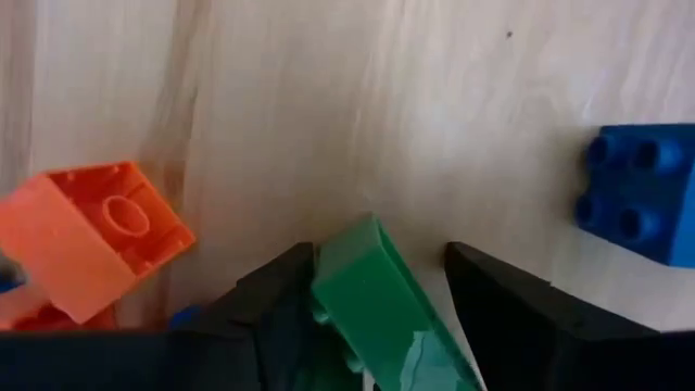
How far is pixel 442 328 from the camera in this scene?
8.5cm

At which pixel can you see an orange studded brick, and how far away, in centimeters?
(92, 232), 7.6 centimeters

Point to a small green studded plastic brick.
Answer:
[387, 305]

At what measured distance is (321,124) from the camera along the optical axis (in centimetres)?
10.3

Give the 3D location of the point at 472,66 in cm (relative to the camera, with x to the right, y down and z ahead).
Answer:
(3.6, -3.7, 10.0)

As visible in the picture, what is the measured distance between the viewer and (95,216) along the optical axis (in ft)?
0.277

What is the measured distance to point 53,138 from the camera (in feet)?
0.342

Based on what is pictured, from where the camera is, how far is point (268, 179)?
0.107m

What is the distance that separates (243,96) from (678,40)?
0.125 meters

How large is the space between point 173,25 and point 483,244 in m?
0.113

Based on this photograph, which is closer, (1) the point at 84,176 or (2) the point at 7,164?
(1) the point at 84,176

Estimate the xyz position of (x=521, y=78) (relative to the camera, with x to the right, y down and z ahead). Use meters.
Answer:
(0.050, -0.034, 0.101)

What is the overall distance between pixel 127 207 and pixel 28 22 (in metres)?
0.061

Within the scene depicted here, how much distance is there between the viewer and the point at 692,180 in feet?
0.246

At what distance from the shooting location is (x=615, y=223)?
0.298 feet

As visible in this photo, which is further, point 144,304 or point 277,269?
point 144,304

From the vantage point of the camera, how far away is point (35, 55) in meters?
0.100
